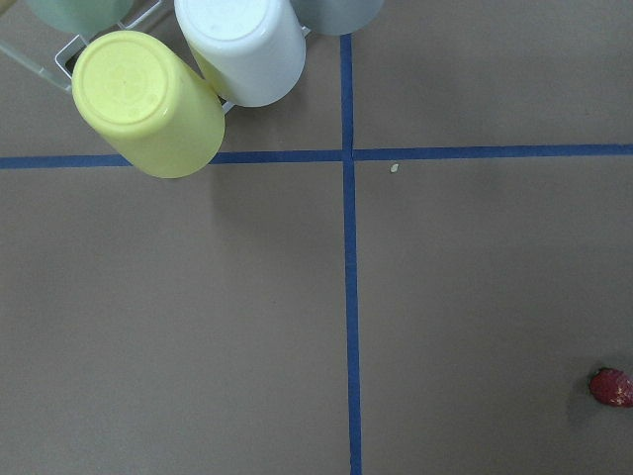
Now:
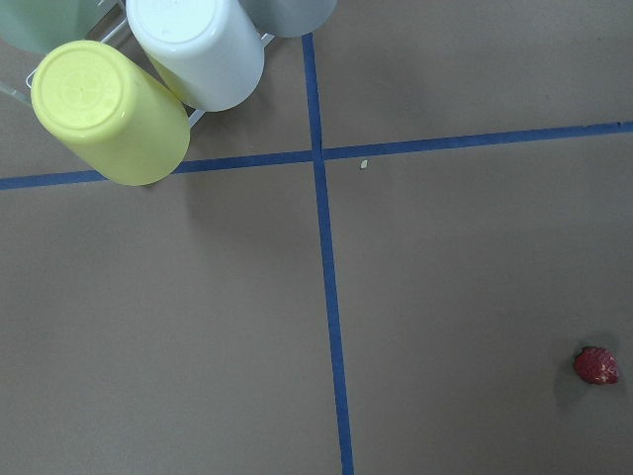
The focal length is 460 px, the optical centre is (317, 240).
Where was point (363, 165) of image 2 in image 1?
[393, 169]
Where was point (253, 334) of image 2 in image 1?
[271, 332]
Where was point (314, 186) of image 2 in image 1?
[341, 187]
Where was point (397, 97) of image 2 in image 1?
[433, 101]
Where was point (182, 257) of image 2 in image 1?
[204, 250]
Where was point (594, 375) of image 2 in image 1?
[610, 397]
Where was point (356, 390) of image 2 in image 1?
[370, 394]
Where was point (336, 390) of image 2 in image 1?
[350, 393]
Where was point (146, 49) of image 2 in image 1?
[192, 44]
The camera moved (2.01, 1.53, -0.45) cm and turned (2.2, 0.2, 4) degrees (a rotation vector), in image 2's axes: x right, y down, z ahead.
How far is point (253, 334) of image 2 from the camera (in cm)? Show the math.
Match in image 1: (271, 332)
Lens distortion: small
With the camera's turn undone = (271, 332) rotated by (-2.2, -0.2, -4) degrees = (276, 354)
Disparity in x = 276 - 253 = 23 px
Pixels from centre = 276 - 317 = -41 px
Depth = (focal length * move right - pixels from centre * move ahead) / disparity = (460 * 2.01 - (-41) * (-0.45)) / 23 = (924.6 - 18.45) / 23 = 906.15 / 23 = 39.4 cm
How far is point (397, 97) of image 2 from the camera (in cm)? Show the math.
Match in image 1: (433, 101)
Lens distortion: small
With the camera's turn undone = (433, 101) rotated by (-2.2, -0.2, -4) degrees = (421, 113)
Disparity in x = 421 - 397 = 24 px
Pixels from centre = 421 - 317 = 104 px
Depth = (focal length * move right - pixels from centre * move ahead) / disparity = (460 * 2.01 - 104 * (-0.45)) / 24 = (924.6 - (-46.8)) / 24 = 971.4 / 24 = 40.5 cm
